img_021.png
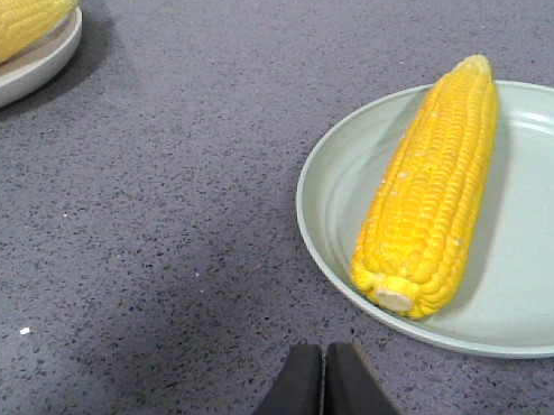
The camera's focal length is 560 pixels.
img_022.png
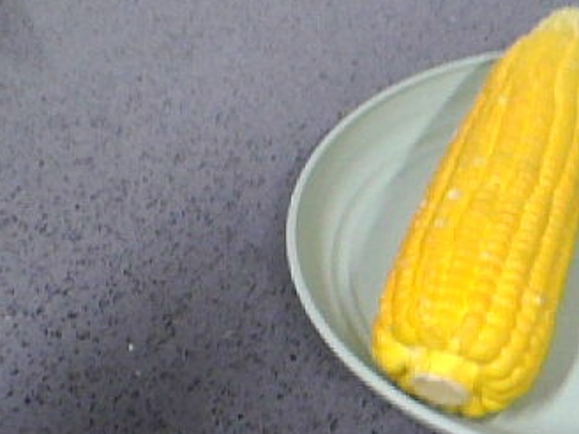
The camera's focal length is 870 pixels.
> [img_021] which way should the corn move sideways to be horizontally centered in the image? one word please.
Left.
